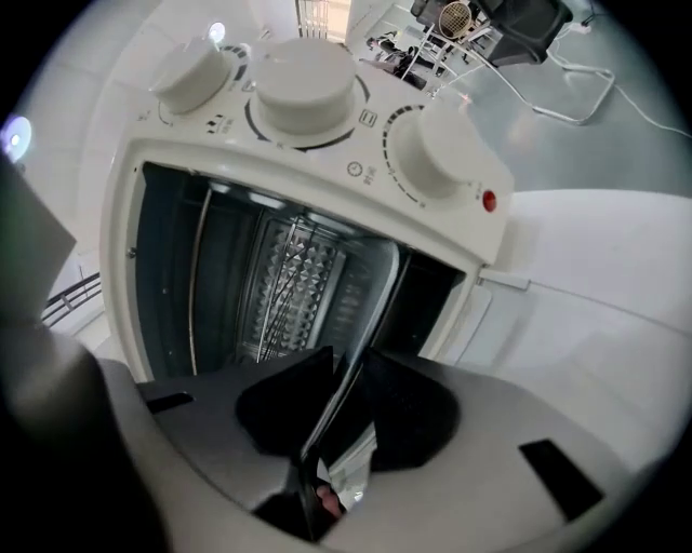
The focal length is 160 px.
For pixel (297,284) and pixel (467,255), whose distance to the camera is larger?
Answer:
Pixel (297,284).
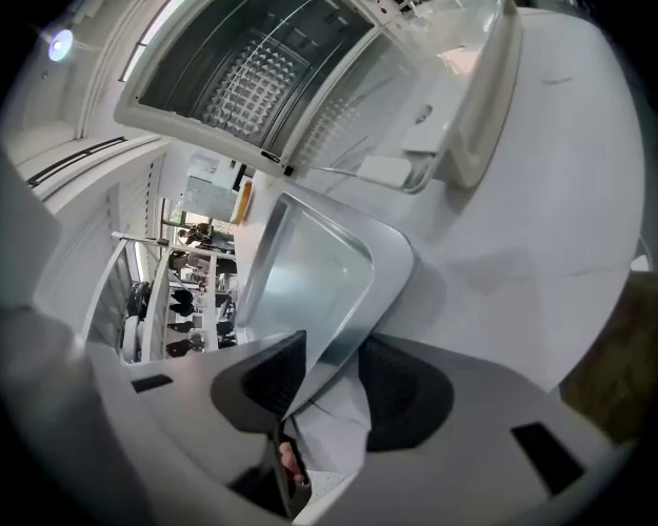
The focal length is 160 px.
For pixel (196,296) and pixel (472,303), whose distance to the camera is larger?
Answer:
Pixel (196,296).
